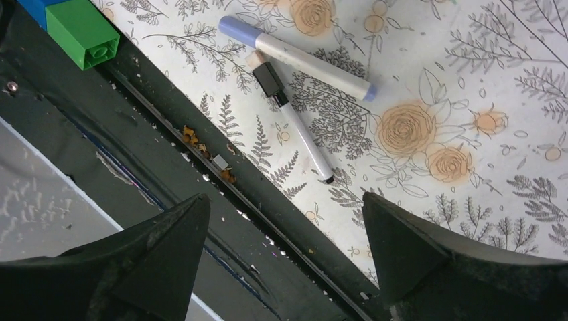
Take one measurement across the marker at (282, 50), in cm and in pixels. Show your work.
True span ≈ 12.3 cm
Opposite edges: (220, 20), (375, 96)
Span in pixels = √((375 - 220)² + (96 - 20)²) = 173 px
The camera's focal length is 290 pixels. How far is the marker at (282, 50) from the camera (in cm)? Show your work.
Depth = focal length × true span / span in pixels = 290 × 12.3 / 173 = 20.6 cm
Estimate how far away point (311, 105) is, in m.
0.221
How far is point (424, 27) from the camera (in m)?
0.188
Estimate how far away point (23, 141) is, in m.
0.295
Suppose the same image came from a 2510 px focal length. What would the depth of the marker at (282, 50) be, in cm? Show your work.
Depth = focal length × true span / span in pixels = 2510 × 12.3 / 173 = 178.5 cm
